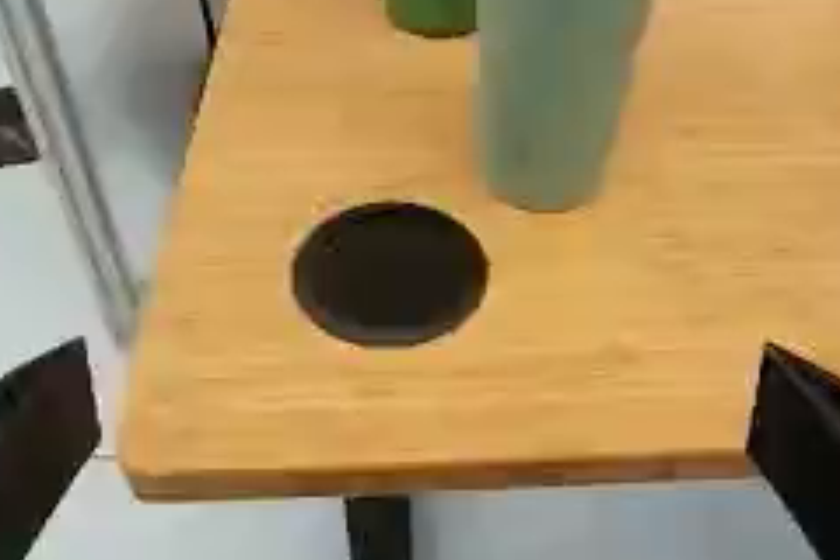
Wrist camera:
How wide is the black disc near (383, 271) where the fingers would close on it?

Looks like 9.1 centimeters.

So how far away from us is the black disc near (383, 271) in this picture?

Roughly 40.3 centimeters.

